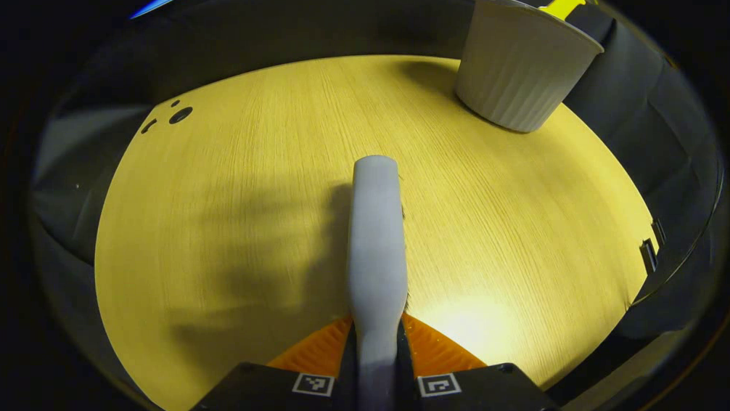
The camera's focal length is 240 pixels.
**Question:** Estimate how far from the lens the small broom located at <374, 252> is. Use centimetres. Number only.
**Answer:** 12.2

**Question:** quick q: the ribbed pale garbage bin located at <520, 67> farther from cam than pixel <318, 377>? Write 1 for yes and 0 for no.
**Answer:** 1

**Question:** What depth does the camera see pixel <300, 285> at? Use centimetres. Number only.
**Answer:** 16.7

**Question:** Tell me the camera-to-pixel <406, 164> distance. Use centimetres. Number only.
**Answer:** 23.6

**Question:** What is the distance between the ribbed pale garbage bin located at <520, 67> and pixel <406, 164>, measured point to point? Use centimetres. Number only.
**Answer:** 21.0

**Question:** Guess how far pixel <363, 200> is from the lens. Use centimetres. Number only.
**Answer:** 14.3

